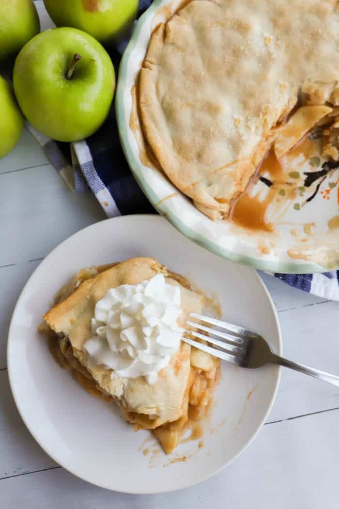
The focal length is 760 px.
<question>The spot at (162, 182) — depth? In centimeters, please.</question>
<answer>Looks like 55.3 cm.</answer>
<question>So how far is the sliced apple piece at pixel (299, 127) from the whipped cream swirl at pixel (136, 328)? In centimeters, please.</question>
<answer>Looks like 20.6 cm.</answer>
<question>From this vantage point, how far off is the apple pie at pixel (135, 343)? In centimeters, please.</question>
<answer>Depth: 51.6 cm.</answer>
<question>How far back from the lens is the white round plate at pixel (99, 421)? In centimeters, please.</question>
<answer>Close to 55.1 cm.</answer>
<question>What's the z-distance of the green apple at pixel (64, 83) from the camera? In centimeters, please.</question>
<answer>Looks like 52.9 cm.</answer>
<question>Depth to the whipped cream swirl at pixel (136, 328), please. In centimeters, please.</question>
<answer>The camera is 51.7 cm from the whipped cream swirl at pixel (136, 328).</answer>
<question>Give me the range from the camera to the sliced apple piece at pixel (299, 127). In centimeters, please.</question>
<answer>Maybe 58.8 cm.</answer>
